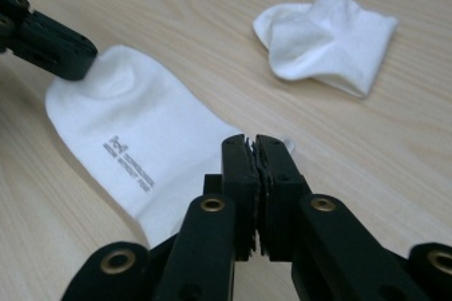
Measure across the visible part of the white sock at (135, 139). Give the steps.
Actual size ≈ 7.8 cm
Opposite edges: (93, 175), (189, 94)
Size in pixels = √((189 - 93)² + (175 - 94)²) = 126 px
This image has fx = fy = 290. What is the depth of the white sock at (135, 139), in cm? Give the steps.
Depth = focal length · actual size / size in pixels = 290 · 7.8 / 126 = 18.0 cm
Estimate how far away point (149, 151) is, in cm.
17.7
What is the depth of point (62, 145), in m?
0.188
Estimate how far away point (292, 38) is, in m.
0.197
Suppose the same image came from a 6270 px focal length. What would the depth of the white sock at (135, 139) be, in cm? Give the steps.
Depth = focal length · actual size / size in pixels = 6270 · 7.8 / 126 = 388.1 cm
